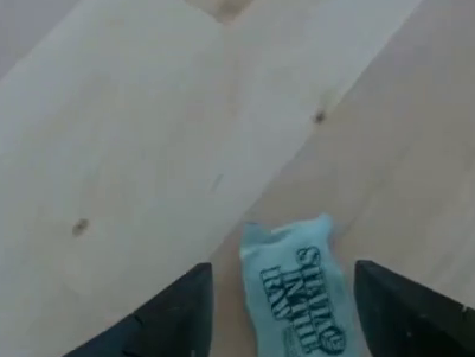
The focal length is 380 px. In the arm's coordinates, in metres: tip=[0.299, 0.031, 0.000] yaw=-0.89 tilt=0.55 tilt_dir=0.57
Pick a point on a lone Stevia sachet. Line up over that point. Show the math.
Lone Stevia sachet: pixel (295, 310)
Where the gripper would land: (278, 274)
Offset right in the image: about 0.004 m
Offset up in the image: about -0.011 m
Image right, in the arm's axes = (cos(yaw), sin(yaw)) = (cos(-0.89), sin(-0.89)) = (0.629, -0.777)
Image up, in the arm's axes = (-sin(yaw), cos(yaw)) = (0.777, 0.629)
Move = offset right * image right + offset up * image up = 0.004 * (0.629, -0.777) + (-0.011) * (0.777, 0.629) = (-0.006, -0.010) m
New position = tip + move = (0.299, 0.031) + (-0.006, -0.010) = (0.293, 0.021) m
Distance to move = sqrt((-0.006)^2 + (-0.010)^2) = 0.012 m
Lined up before the move (within 0.02 m)? 0.012 < 0.02, so yes
